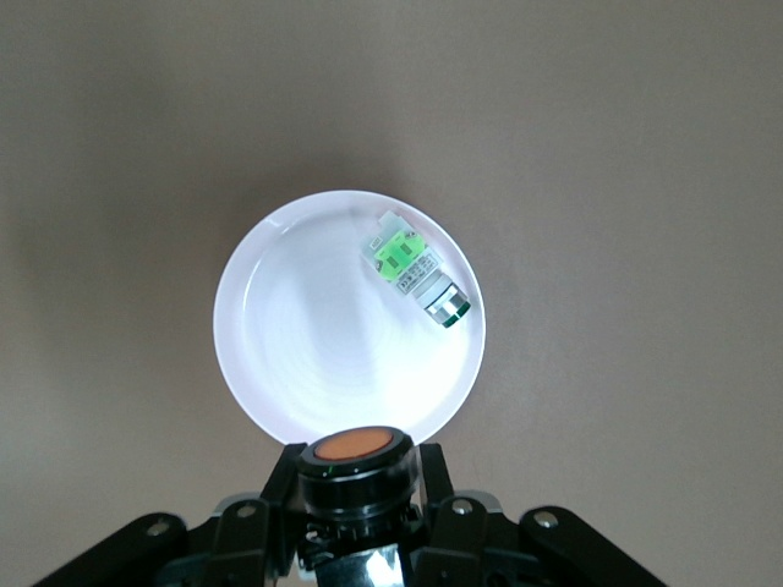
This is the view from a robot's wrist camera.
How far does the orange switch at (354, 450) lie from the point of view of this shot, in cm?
The camera is 13.2 cm from the orange switch at (354, 450).
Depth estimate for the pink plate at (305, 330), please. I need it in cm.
The pink plate at (305, 330) sits about 33.5 cm away.
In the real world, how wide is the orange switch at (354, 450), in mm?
I'd estimate 33 mm.
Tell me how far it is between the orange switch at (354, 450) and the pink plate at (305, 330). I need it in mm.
210 mm
